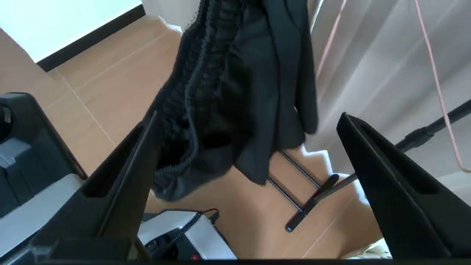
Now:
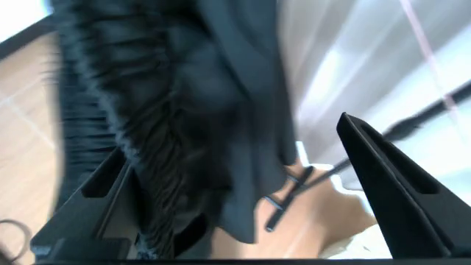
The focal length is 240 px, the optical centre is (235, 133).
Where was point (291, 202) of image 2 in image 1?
[313, 206]
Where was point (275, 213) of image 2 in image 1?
[296, 215]
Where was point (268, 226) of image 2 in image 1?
[288, 226]
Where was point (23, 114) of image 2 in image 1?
[84, 104]
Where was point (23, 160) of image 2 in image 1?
[80, 143]
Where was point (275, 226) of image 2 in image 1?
[295, 227]
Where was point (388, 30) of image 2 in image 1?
[413, 50]
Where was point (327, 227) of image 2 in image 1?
[347, 234]
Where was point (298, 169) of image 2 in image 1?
[322, 177]
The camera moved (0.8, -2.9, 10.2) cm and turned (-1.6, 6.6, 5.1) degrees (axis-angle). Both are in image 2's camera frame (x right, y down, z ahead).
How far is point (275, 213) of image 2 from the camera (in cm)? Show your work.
Same point in image 1: (296, 215)
Lens distortion: small
Corrected for the turn = (296, 215) rotated by (1.6, -6.6, -5.1) degrees = (273, 201)
Shift in y = 201 − 213 = -12 px
Pixels from centre = 201 − 133 = 68 px
Depth = (focal length × move down − pixels from centre × move ahead) ÷ shift = (240 × (-2.9) − 68 × 10.2) ÷ (-12) = (-696 − 693.6) ÷ (-12) = -1389.6 ÷ (-12) = 115.8 cm
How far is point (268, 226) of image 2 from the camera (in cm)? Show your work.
Same point in image 1: (288, 226)
Lens distortion: small
Corrected for the turn = (288, 226) rotated by (1.6, -6.6, -5.1) degrees = (267, 213)
Shift in y = 213 − 226 = -13 px
Pixels from centre = 213 − 133 = 80 px
Depth = (focal length × move down − pixels from centre × move ahead) ÷ shift = (240 × (-2.9) − 80 × 10.2) ÷ (-13) = (-696 − 816) ÷ (-13) = -1512 ÷ (-13) = 116.3 cm
